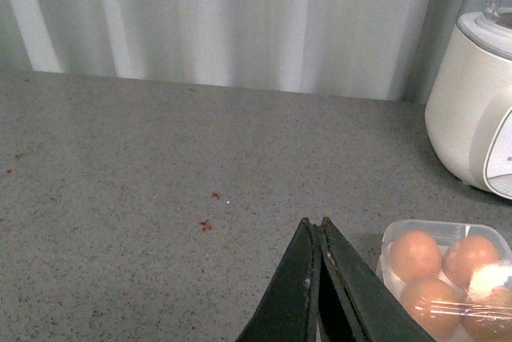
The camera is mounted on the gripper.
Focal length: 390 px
**25 millimetres of clearance, enough for the egg at (414, 252)? Return a boolean.**
False

**What's the as-the-crow-flies distance from the box at (465, 290) to the egg at (414, 252)?**
~45 millimetres

**How far away from the viewer does the egg at (414, 252) sit?**
I'd say 308 millimetres.

